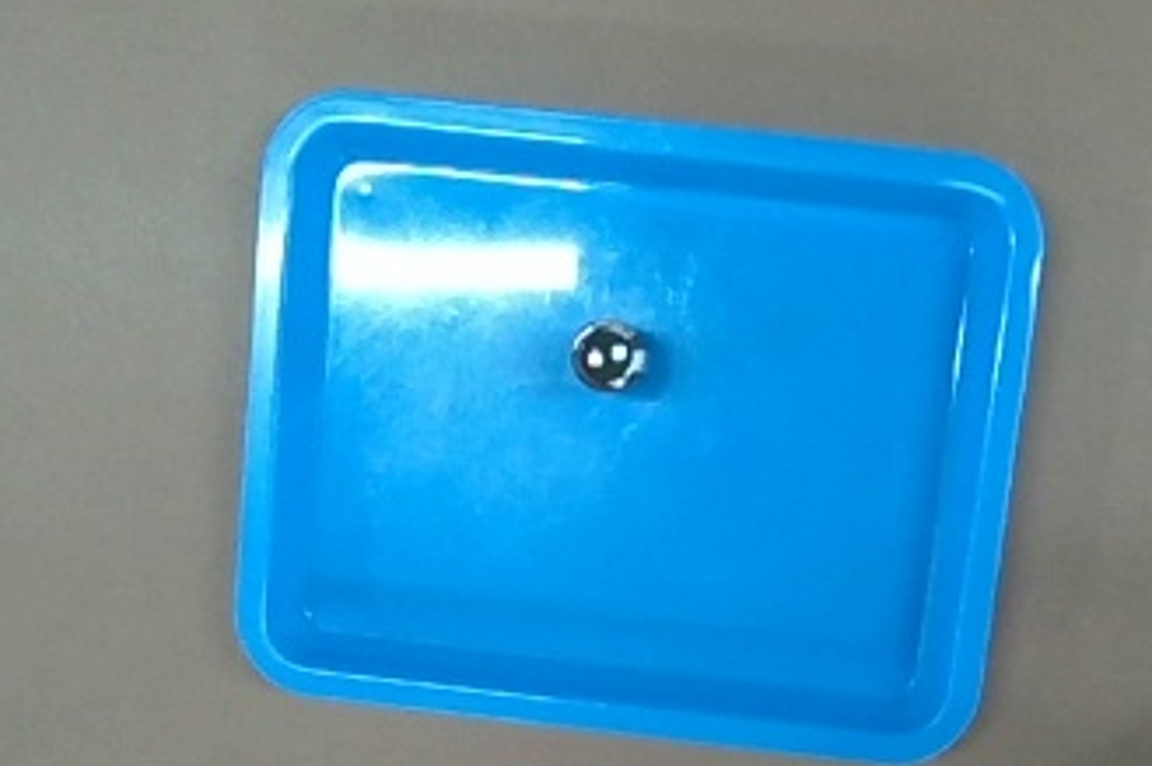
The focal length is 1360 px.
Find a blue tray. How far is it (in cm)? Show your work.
Location: (737, 547)
Edges: (253, 381), (1011, 469)
Apparent span = √((1011 - 253)² + (469 - 381)²) = 763 px
Actual span ≈ 33.3 cm
Distance = focal length · actual span / apparent span = 1360 · 33.3 / 763 = 59.4 cm
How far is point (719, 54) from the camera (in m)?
0.59
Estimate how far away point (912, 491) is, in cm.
61.5
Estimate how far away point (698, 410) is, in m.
0.61
